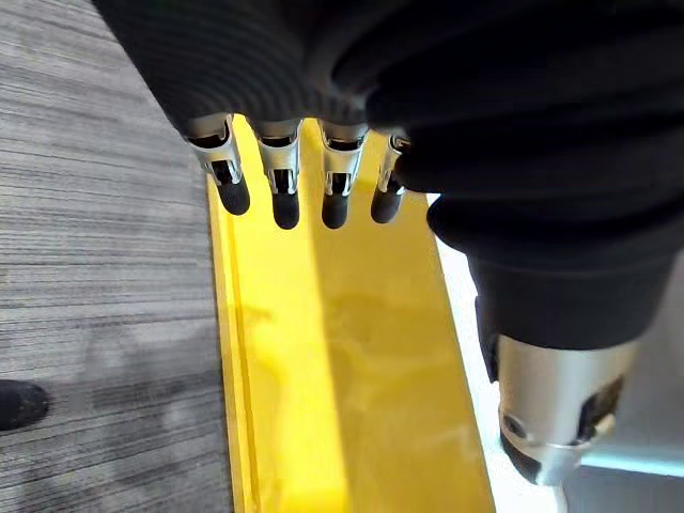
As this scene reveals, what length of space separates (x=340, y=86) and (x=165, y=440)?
590 millimetres

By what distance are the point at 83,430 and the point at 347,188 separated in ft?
1.750

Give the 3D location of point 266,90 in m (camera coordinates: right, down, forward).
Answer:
(-0.018, -0.039, 0.071)

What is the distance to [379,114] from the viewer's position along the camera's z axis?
0.064 metres

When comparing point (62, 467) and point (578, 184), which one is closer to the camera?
point (578, 184)

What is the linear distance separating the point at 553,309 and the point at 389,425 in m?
0.442

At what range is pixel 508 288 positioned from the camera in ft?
0.244

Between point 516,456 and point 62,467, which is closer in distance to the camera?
point 516,456

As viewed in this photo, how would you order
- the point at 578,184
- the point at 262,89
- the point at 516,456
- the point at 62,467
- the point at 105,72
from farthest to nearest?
the point at 105,72
the point at 62,467
the point at 516,456
the point at 262,89
the point at 578,184

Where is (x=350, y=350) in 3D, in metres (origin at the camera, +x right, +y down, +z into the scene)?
(0.001, 0.118, 0.460)

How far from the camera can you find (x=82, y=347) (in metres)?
0.470

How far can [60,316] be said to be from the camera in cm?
46.5

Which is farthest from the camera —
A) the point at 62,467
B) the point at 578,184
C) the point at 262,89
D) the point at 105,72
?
the point at 105,72

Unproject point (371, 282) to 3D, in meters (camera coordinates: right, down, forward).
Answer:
(0.034, 0.024, 0.507)

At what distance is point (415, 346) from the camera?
51.7 cm

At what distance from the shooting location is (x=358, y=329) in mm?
474

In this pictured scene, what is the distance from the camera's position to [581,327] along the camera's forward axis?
2.74 inches

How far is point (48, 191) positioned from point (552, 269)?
26.34 inches

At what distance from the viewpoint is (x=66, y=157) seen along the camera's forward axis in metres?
0.521

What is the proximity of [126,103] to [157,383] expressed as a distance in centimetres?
49.7

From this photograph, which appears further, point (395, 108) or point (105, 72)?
point (105, 72)

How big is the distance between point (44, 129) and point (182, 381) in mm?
455

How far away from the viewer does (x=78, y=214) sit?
0.508m
